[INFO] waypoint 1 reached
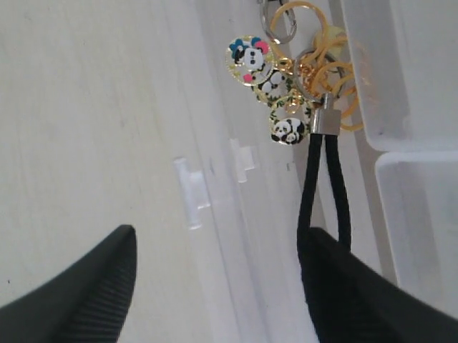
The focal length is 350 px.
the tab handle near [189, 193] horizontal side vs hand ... left
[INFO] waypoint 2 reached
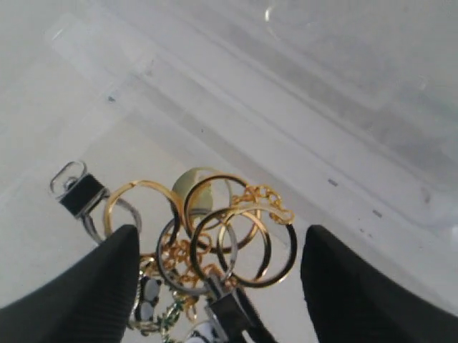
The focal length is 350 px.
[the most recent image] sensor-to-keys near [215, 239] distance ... 16.8 cm
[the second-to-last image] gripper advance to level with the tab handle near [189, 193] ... 12.1 cm
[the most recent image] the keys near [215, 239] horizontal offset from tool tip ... 0.5 cm to the left
